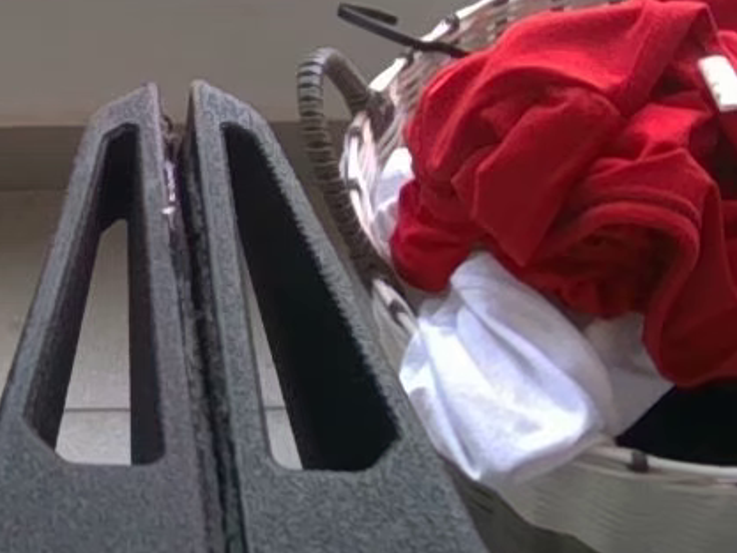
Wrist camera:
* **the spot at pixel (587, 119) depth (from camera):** 506 mm
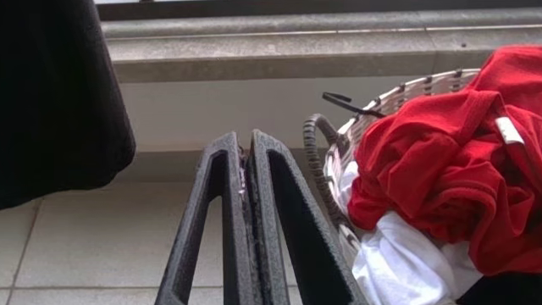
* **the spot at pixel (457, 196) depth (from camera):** 477 mm
